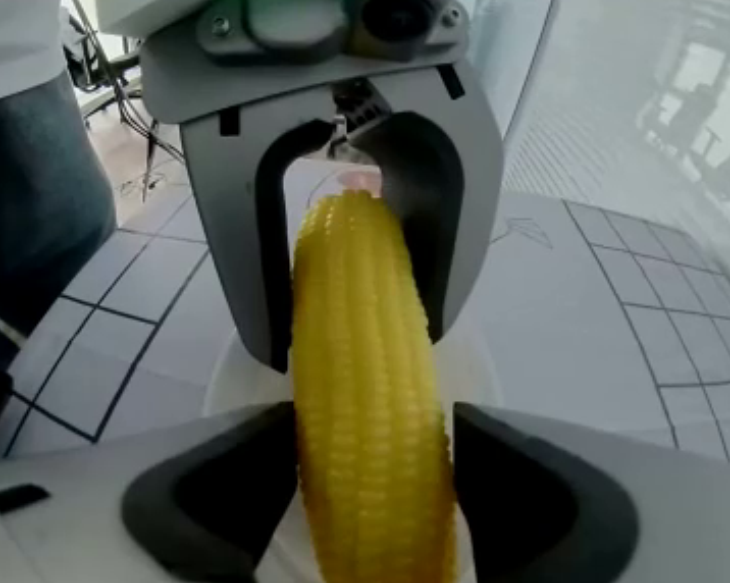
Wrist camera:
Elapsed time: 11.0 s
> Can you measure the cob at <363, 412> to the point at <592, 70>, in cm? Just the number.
78.5
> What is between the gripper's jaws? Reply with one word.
Corn
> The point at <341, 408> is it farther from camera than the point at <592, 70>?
No.
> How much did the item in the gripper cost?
The photo can't show what it cost.
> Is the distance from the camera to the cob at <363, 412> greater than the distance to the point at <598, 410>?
No.
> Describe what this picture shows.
Two grey robot grippers with black-edged jaws meet around a yellow corn cob above a white table marked with black grid lines, with part of a person at the left.
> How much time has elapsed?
11.0 s
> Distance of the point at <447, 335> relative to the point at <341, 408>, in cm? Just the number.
7.2
